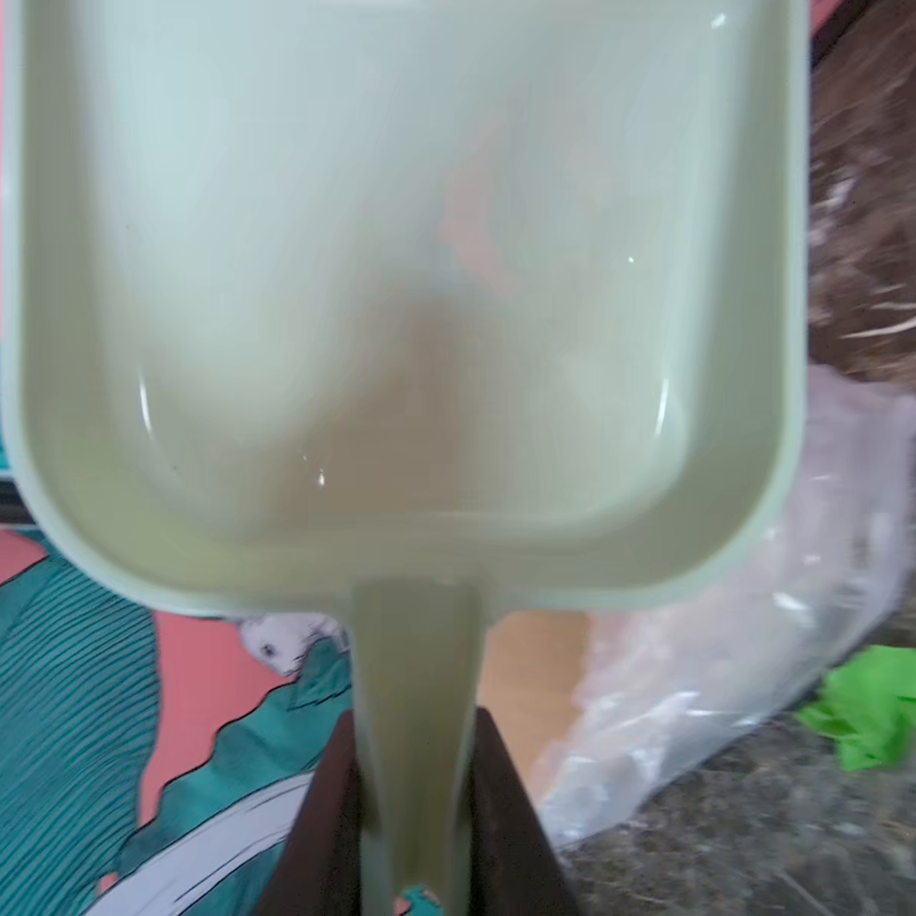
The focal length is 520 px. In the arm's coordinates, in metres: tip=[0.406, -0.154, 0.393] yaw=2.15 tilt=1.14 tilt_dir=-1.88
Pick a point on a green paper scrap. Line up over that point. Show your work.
Green paper scrap: at (885, 695)
Going straight down, the gripper lands at: (915, 657)
Gap right in the image: about -0.019 m
Gap up in the image: about -0.021 m
Image right, in the arm's axes = (cos(yaw), sin(yaw)) = (cos(2.15), sin(2.15)) = (-0.547, 0.837)
Image up, in the arm's axes = (-sin(yaw), cos(yaw)) = (-0.837, -0.547)
Move = gap right * image right + gap up * image up = -0.019 * (-0.547, 0.837) + (-0.021) * (-0.837, -0.547) = (0.028, -0.004) m
Goal = tip + move = (0.406, -0.154) + (0.028, -0.004) = (0.434, -0.158) m
Length of the move = sqrt(0.028^2 + (-0.004)^2) = 0.028 m
Lined up already (within 0.02 m)? 0.028 >= 0.02, so no
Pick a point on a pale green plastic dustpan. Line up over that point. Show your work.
Pale green plastic dustpan: at (249, 150)
Going straight down, the gripper lands at: (915, 657)
Gap right in the image: about 0.009 m (as if seen from straight overhead; perspective puts the point's pixel left of the landing spot)
Gap up in the image: about 0.096 m
Image right, in the arm's axes = (cos(yaw), sin(yaw)) = (cos(2.15), sin(2.15)) = (-0.547, 0.837)
Image up, in the arm's axes = (-sin(yaw), cos(yaw)) = (-0.837, -0.547)
Move = gap right * image right + gap up * image up = 0.009 * (-0.547, 0.837) + 0.096 * (-0.837, -0.547) = (-0.085, -0.045) m
Goal = tip + move = (0.406, -0.154) + (-0.085, -0.045) = (0.321, -0.199) m
Length of the move = sqrt((-0.085)^2 + (-0.045)^2) = 0.096 m
Lined up already (within 0.02 m)? 0.096 >= 0.02, so no
